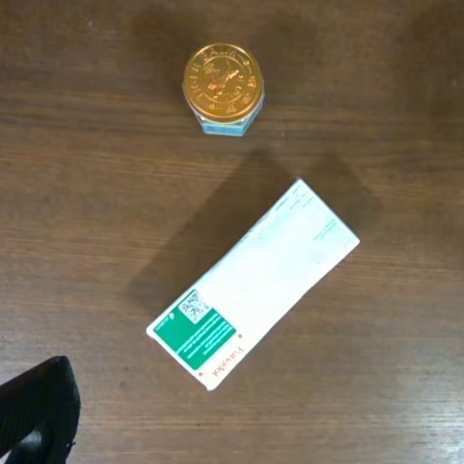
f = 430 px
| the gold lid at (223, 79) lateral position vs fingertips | 3cm left |
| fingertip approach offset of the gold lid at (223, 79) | 16cm |
